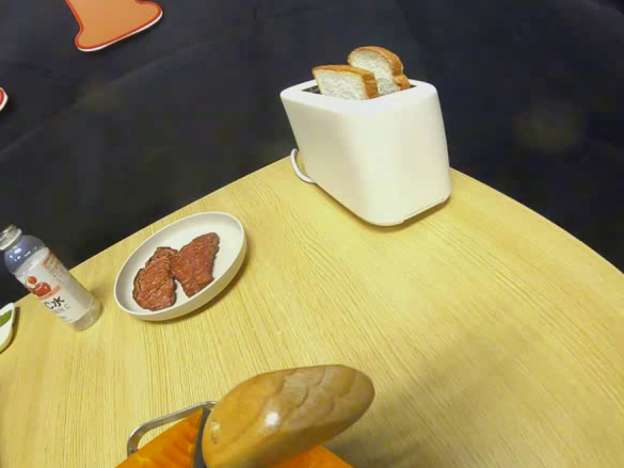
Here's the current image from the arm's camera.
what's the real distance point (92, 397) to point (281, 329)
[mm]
236mm

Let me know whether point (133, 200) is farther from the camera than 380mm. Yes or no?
yes

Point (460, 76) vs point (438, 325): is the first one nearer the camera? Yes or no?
no

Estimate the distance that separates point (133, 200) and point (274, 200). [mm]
295mm

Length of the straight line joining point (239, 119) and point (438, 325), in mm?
521mm

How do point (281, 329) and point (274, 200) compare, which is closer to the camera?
point (281, 329)

